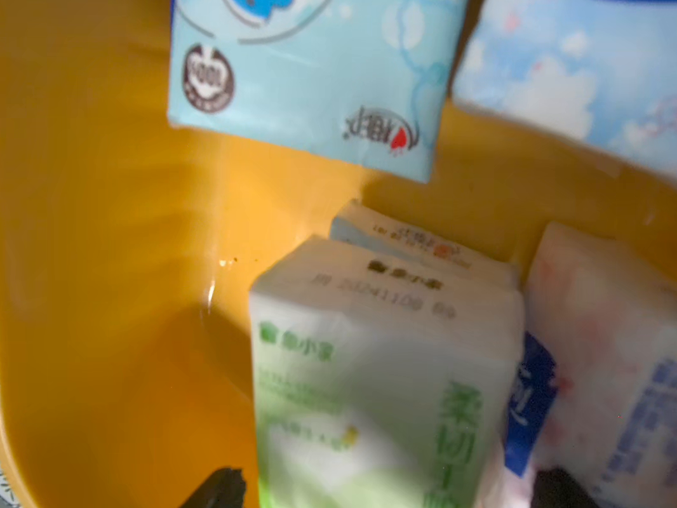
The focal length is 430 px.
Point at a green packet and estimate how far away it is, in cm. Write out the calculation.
Position in the image: (364, 402)
Edge pixels: (252, 372), (496, 443)
Size in pixels = sqrt((496 - 252)^2 + (443 - 372)^2) = 254 px
Real size: about 5.2 cm
Distance from the camera = focal length * real size / size in pixels = 430 * 5.2 / 254 = 8.8 cm
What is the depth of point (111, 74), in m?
0.103
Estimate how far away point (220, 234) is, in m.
0.151
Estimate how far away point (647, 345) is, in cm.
7.2
